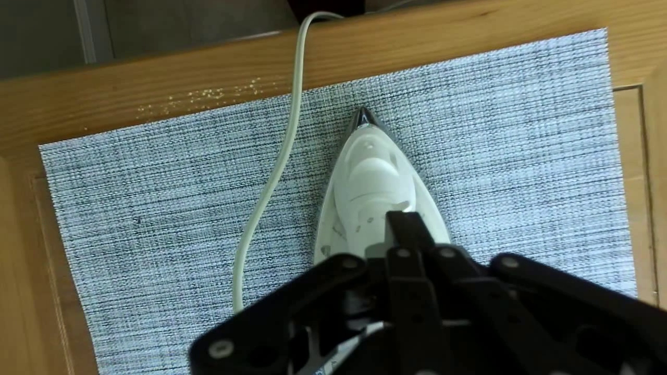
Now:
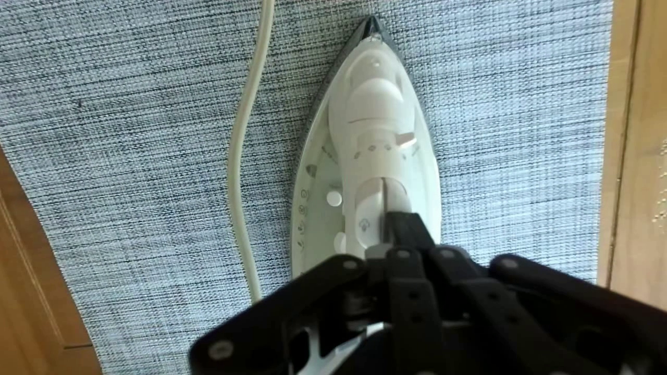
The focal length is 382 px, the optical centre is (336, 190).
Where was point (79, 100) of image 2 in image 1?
[139, 217]
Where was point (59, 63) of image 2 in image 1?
[127, 187]
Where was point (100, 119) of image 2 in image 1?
[154, 233]
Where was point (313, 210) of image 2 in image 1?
hidden
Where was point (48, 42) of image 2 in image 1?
[120, 171]
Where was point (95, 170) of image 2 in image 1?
[144, 279]
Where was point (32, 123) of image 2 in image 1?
[96, 238]
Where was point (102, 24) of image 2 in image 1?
[166, 155]
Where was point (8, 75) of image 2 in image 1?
[83, 198]
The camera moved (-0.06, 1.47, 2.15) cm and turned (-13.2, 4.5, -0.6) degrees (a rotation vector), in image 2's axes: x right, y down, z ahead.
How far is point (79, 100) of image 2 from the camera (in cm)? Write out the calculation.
Match in image 1: (139, 217)
Lens distortion: small
Without the rotation = (139, 217) rotated by (13.2, -4.5, 0.6) degrees = (97, 125)
Shift in y = 125 - 100 = 25 px
Pixels from centre = 125 - 190 = -65 px
Depth = (focal length * move down - pixels from centre * move ahead) / shift = (382 * 1.47 - (-65) * 2.15) / 25 = (561.54 - (-139.75)) / 25 = 701.29 / 25 = 28.1 cm
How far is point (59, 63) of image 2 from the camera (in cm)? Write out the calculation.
Match in image 1: (127, 187)
Lens distortion: small
Without the rotation = (127, 187) rotated by (13.2, -4.5, 0.6) degrees = (79, 92)
Shift in y = 92 - 63 = 29 px
Pixels from centre = 92 - 190 = -98 px
Depth = (focal length * move down - pixels from centre * move ahead) / shift = (382 * 1.47 - (-98) * 2.15) / 29 = (561.54 - (-210.7)) / 29 = 772.24 / 29 = 26.6 cm
